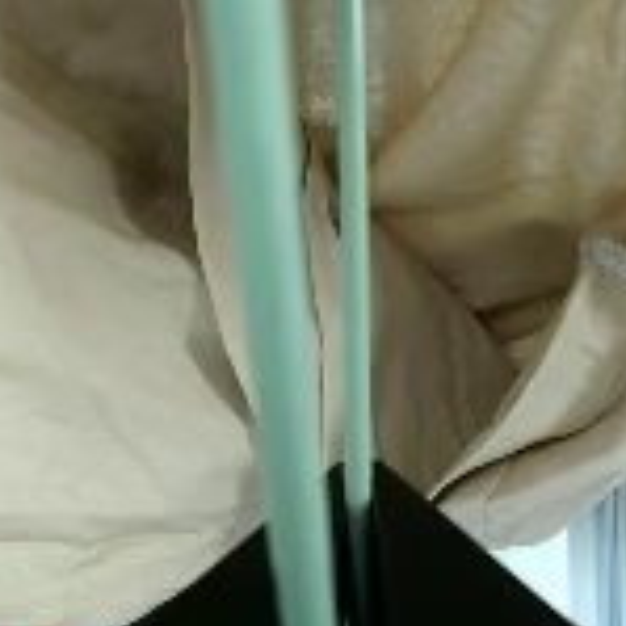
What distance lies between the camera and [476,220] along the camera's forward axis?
0.327m

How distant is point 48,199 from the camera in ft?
0.961

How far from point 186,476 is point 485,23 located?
6.36 inches

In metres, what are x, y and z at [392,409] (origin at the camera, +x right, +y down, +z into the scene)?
(0.025, 0.030, 0.315)

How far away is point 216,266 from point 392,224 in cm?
6.7

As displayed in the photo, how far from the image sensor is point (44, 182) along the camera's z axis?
294mm

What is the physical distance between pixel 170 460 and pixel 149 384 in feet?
0.074

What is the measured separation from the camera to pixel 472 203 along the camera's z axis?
32.7 cm

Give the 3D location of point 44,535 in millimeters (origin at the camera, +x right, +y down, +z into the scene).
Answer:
(-75, 62, 281)

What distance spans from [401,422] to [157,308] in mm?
83

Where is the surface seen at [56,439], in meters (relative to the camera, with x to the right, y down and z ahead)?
(-0.072, 0.035, 0.283)

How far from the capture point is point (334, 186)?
0.327 metres

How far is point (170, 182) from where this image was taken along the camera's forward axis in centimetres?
31.7

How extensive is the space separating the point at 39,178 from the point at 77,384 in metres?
0.061

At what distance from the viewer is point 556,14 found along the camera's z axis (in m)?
0.300

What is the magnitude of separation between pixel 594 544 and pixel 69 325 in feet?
0.633

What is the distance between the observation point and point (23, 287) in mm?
285

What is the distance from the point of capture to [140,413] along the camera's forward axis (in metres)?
0.289
